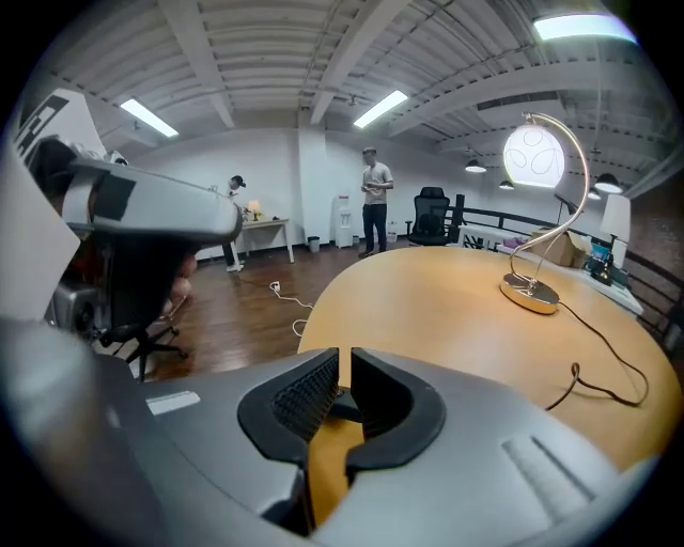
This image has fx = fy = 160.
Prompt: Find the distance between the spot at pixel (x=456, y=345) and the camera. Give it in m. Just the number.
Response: 0.18

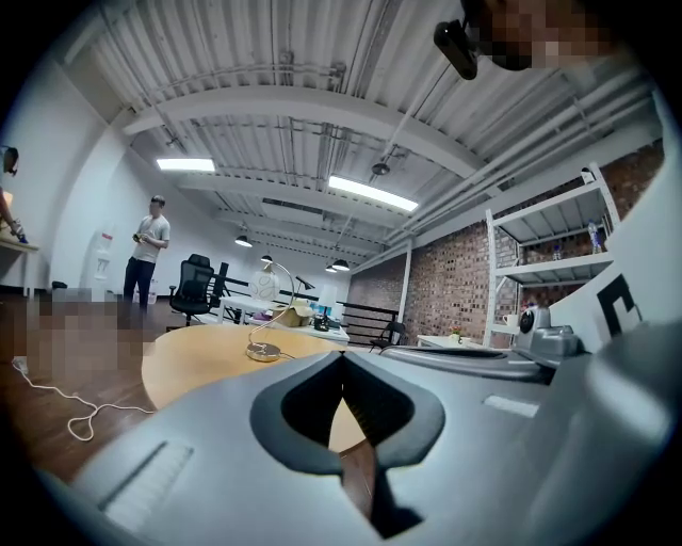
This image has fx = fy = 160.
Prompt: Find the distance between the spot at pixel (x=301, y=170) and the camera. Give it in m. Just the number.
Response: 2.42

